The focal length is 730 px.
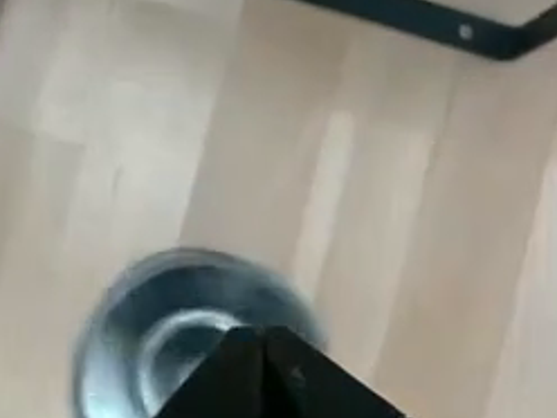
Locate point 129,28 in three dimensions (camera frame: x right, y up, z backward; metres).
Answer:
(-0.062, 0.074, -0.296)

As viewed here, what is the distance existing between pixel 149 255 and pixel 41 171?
0.182 feet

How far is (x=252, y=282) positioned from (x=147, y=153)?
6.8cm

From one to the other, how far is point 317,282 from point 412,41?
108mm

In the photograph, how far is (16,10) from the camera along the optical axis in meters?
0.288

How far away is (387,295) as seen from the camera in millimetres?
307

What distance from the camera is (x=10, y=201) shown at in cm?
28.4

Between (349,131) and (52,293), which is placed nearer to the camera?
(52,293)

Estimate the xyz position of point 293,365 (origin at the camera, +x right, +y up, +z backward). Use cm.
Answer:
(0.2, -1.9, -9.0)

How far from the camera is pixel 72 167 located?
289mm

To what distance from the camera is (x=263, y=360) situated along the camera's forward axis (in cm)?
9.2

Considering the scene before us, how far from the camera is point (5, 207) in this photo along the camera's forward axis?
0.284m

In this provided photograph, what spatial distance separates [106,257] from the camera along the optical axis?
0.949 feet

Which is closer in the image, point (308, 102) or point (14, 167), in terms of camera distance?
point (14, 167)

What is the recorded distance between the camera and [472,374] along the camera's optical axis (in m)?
0.310

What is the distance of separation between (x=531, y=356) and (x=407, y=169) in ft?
0.305

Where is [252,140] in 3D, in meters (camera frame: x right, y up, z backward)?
(-0.012, 0.028, -0.302)

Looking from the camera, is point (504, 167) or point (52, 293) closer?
point (52, 293)

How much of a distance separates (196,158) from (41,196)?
6.5 cm

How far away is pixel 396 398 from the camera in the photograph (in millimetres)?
305
